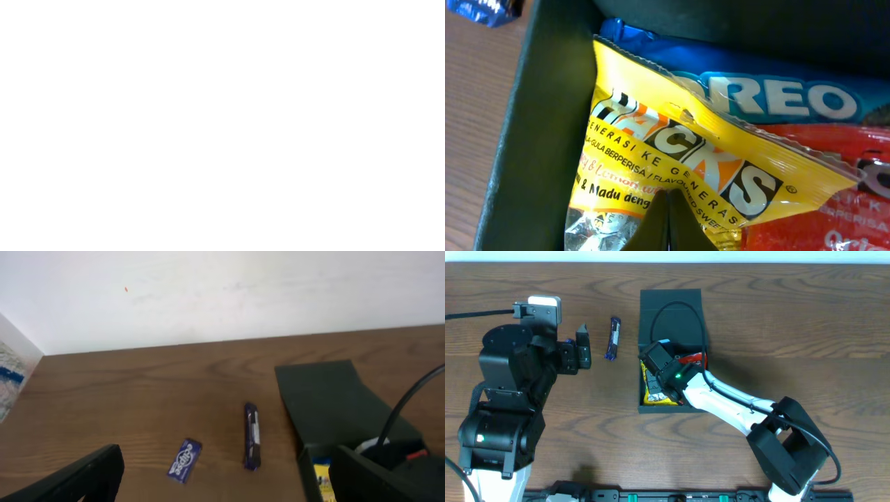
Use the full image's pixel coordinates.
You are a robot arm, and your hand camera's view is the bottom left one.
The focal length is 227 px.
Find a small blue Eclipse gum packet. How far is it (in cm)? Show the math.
Location: (185, 459)
Edge pixels: (175, 480), (195, 441)
Span in pixels = sqrt((195 - 175)**2 + (480 - 441)**2) = 44 px
Real span ~ 8.1 cm
Depth = focal length * real span / span in pixels = 227 * 8.1 / 44 = 41.8 cm
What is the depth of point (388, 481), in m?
0.064
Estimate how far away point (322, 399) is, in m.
0.499
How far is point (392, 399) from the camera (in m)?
0.509
